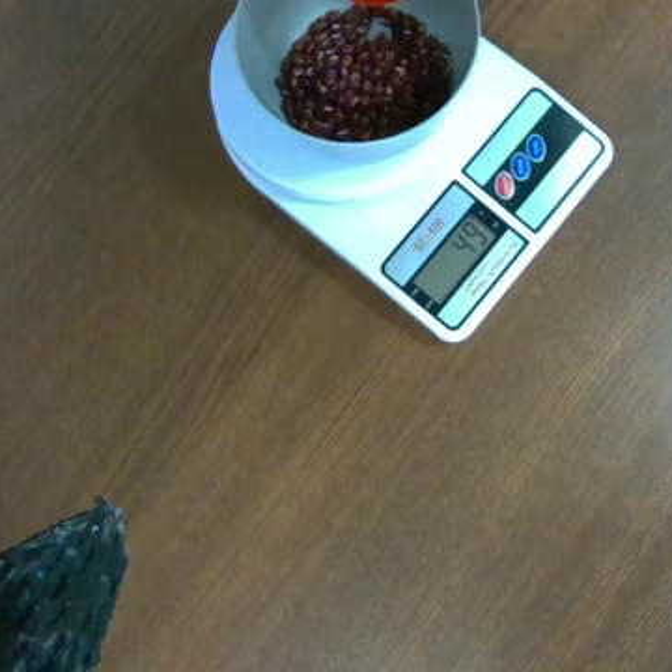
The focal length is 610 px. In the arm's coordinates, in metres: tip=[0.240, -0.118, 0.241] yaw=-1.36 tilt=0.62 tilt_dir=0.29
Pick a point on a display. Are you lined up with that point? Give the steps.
Display: at (465, 245)
Spot straight below the gripper: (440, 468)
Offset right in the image ≈ 0.015 m
Offset up in the image ≈ 0.125 m
Image right, in the arm's axes = (cos(yaw), sin(yaw)) = (cos(-1.36), sin(-1.36)) = (0.209, -0.978)
Image up, in the arm's axes = (-sin(yaw), cos(yaw)) = (0.978, 0.209)
Move = offset right × image right + offset up × image up = 0.015 × (0.209, -0.978) + 0.125 × (0.978, 0.209) = (0.125, 0.011) m
Goal = tip + move = (0.240, -0.118) + (0.125, 0.011) = (0.365, -0.107) m
Length of the move = √(0.125² + 0.011²) = 0.125 m
Lined up (within 0.02 m)? 0.125 ≥ 0.02, so no
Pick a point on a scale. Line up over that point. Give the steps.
Scale: at (441, 215)
Spot straight below the gripper: (440, 468)
Offset right in the image ≈ 0.001 m
Offset up in the image ≈ 0.141 m
Image right, in the arm's axes = (cos(yaw), sin(yaw)) = (cos(-1.36), sin(-1.36)) = (0.209, -0.978)
Image up, in the arm's axes = (-sin(yaw), cos(yaw)) = (0.978, 0.209)
Move = offset right × image right + offset up × image up = 0.001 × (0.209, -0.978) + 0.141 × (0.978, 0.209) = (0.138, 0.028) m
Goal = tip + move = (0.240, -0.118) + (0.138, 0.028) = (0.378, -0.090) m
Length of the move = √(0.138² + 0.028²) = 0.141 m
Lined up to begin with (within 0.02 m)? 0.141 ≥ 0.02, so no
